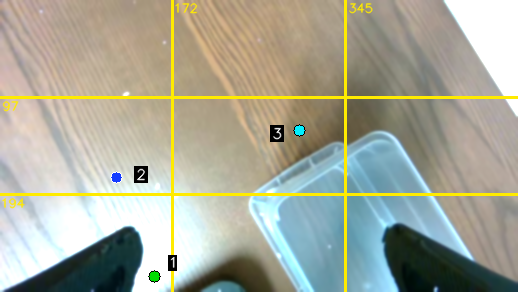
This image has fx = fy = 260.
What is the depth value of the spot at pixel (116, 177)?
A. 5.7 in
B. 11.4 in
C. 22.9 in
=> B. 11.4 in
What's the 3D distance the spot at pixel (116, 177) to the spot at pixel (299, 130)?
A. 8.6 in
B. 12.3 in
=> A. 8.6 in
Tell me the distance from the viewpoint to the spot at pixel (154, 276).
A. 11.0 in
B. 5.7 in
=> A. 11.0 in
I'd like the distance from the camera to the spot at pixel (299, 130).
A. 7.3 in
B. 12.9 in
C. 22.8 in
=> B. 12.9 in
